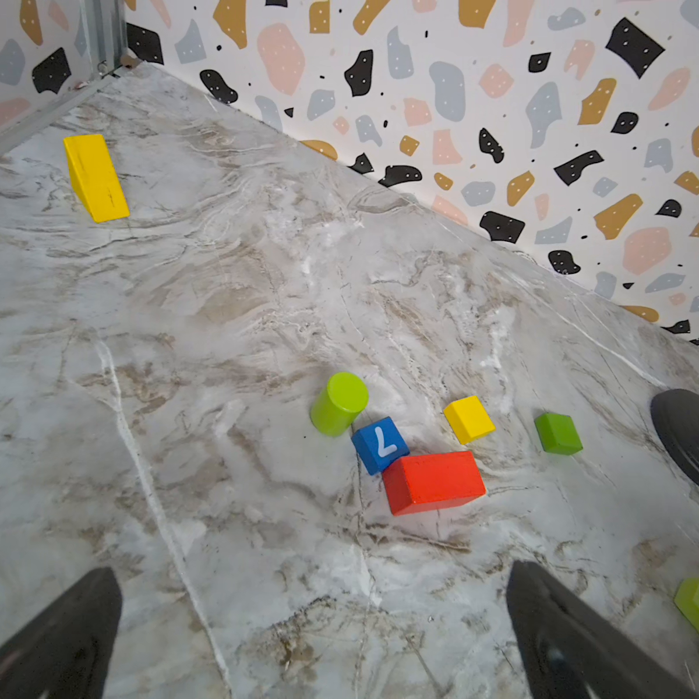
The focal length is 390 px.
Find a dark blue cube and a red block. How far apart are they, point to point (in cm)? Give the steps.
Dark blue cube: at (379, 445), depth ≈ 27.8 cm
Red block: at (437, 482), depth ≈ 26.1 cm
Gap in the image plane ≈ 4.1 cm
Depth gap = 27.8 - 26.1 = 1.7 cm
Distance = √(gap in the image plane² + depth gap²) = √(4.1² + 1.7²) = 4.4 cm
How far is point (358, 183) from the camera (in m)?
0.472
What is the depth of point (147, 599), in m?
0.204
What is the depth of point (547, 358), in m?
0.416
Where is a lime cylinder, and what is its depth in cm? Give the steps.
Location: (344, 399)
Opposite edges: (321, 432), (358, 377)
Span in the image = √((358 - 321)² + (432 - 377)²) = 66 px
Real span ≈ 4.5 cm
Depth = focal length · real span / span in the image = 390 · 4.5 / 66 = 26.6 cm
